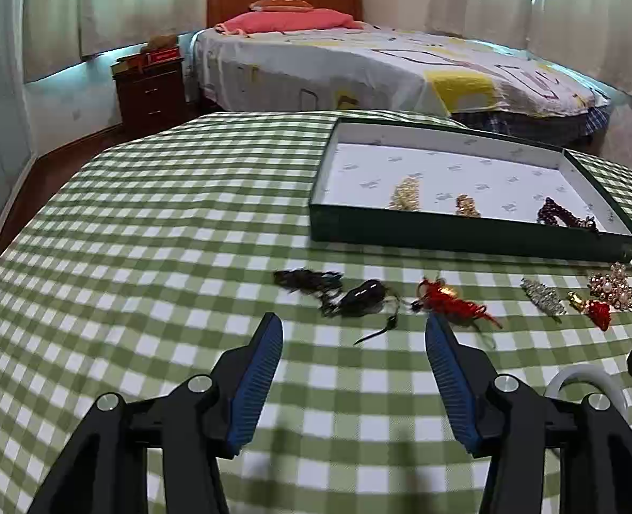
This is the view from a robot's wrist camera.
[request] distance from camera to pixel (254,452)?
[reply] about 141 millimetres
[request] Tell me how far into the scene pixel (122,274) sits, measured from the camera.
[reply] about 236 millimetres
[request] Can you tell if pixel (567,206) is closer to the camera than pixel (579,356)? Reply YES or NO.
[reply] NO
